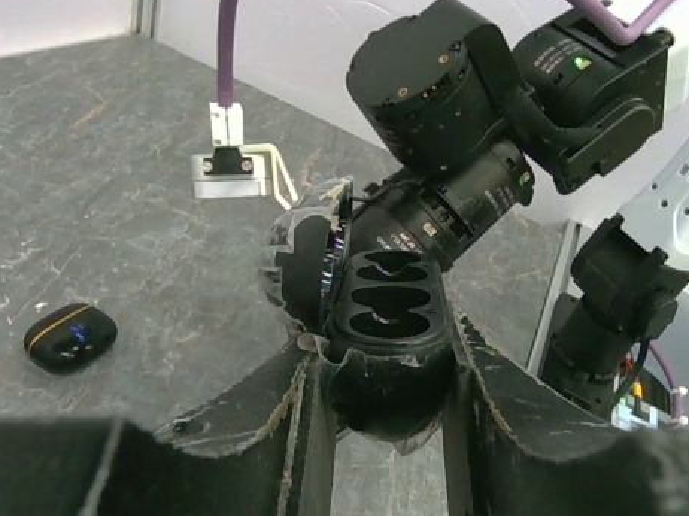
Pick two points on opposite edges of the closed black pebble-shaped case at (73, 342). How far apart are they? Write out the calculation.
Real span ≈ 4.2 cm
Edges: (53, 312), (87, 363)
Span in pixels = √((87 − 53)² + (363 − 312)²) = 61 px
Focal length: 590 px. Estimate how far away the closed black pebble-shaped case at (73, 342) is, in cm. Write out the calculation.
Distance from the camera = focal length × real span / span in pixels = 590 × 4.2 / 61 = 40.6 cm
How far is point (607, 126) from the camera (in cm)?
28.7
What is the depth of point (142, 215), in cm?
54.5
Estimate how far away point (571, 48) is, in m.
0.304
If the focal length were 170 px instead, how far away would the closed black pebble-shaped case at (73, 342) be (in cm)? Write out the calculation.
Distance from the camera = focal length × real span / span in pixels = 170 × 4.2 / 61 = 11.7 cm
